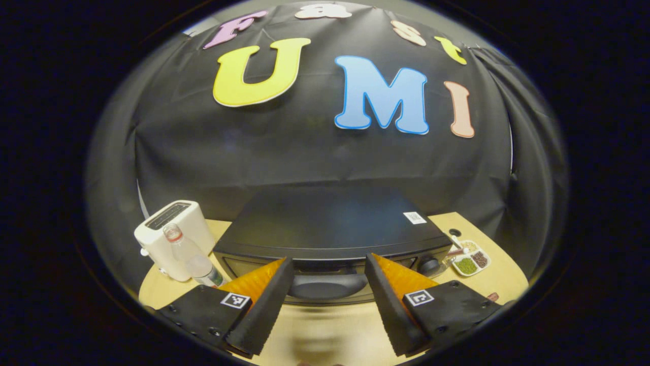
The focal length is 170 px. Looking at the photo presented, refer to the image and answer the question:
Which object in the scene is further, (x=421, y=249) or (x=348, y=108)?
(x=348, y=108)

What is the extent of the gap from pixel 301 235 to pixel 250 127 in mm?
405

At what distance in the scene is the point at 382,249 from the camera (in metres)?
0.18

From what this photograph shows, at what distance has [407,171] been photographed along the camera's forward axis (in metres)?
0.52

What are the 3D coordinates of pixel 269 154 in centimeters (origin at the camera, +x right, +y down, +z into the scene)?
(-16.9, -11.5, 46.5)

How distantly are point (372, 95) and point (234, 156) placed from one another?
0.49m

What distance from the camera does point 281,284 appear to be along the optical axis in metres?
0.10

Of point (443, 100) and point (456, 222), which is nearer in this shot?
point (443, 100)

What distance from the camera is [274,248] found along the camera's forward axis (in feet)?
0.59

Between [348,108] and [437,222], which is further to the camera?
[437,222]

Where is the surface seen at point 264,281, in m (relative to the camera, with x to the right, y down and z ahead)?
(-0.045, 0.080, 0.096)

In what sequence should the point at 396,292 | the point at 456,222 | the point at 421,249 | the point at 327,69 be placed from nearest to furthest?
the point at 396,292, the point at 421,249, the point at 327,69, the point at 456,222

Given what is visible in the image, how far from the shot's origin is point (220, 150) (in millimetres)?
439

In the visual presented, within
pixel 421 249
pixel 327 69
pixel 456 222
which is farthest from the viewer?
pixel 456 222

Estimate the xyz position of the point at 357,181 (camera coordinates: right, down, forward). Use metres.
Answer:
(0.104, -0.023, 0.522)

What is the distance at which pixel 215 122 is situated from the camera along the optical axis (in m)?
0.40

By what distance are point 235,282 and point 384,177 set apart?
526 millimetres

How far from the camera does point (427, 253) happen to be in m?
0.17

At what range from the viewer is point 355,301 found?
234 millimetres

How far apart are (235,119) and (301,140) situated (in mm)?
230

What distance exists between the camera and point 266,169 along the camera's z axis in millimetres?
481

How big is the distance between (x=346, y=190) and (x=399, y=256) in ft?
0.72

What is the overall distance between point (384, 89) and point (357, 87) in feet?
0.30
